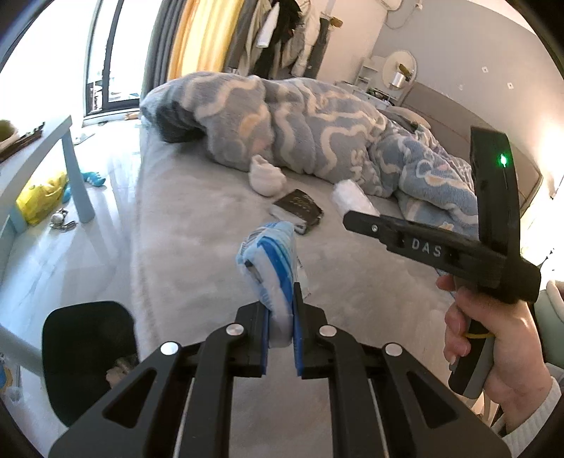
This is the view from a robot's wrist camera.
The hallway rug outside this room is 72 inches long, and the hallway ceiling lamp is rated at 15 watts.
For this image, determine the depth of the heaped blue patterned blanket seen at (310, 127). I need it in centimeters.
Estimated at 34.9 centimetres.

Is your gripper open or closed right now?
Closed, or nearly so

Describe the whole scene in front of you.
You are looking over a bed with a grey sheet, with a patterned blue-grey blanket heaped at its far end and a few small items lying on the sheet. A hand on the right holds a black gripper-like device with a white crumpled thing at its tip, and your own black jaws are at the bottom by a blue-and-white crumpled item. Clothes hang in the background, and there is a pale floor with a dark round opening or container on the left.

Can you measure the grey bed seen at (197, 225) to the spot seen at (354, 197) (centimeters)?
Straight line: 16.7 centimetres.

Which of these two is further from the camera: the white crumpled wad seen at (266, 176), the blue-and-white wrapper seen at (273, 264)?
The white crumpled wad.

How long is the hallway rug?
72 inches

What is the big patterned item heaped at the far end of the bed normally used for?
Keeping warm in bed

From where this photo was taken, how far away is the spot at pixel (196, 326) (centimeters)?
Somewhere near 15.2 centimetres.

